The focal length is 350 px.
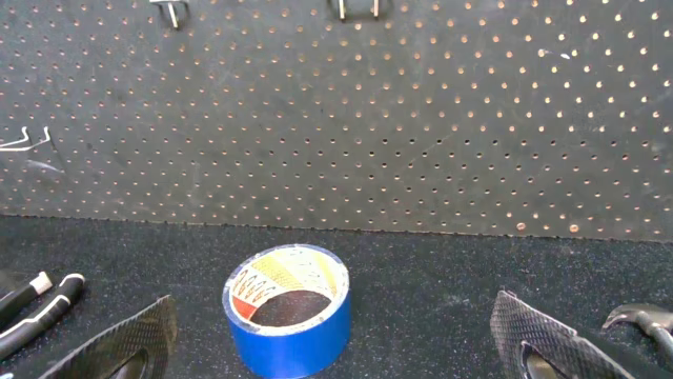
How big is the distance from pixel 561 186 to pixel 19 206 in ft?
2.08

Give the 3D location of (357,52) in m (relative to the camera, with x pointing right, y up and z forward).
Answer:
(0.020, 0.126, 0.307)

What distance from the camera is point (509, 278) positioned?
1.023 feet

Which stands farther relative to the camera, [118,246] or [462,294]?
[118,246]

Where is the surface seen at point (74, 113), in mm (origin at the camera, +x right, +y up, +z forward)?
(-282, 86, 370)

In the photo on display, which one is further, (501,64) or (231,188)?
(231,188)

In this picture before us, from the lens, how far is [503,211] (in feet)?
1.15

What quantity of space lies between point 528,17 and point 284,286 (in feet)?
1.00

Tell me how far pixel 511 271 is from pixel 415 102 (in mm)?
180

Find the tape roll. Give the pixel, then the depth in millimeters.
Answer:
[289,310], 292 millimeters

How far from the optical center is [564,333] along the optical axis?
73 millimetres

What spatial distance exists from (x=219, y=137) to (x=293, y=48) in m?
0.12

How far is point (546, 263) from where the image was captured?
1.066 feet

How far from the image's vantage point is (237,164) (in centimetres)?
37.1

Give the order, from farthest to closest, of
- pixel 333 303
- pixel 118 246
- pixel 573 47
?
1. pixel 118 246
2. pixel 573 47
3. pixel 333 303

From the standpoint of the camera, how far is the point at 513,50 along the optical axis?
290mm

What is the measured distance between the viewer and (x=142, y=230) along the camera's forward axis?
0.41 metres

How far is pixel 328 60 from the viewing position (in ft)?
1.03
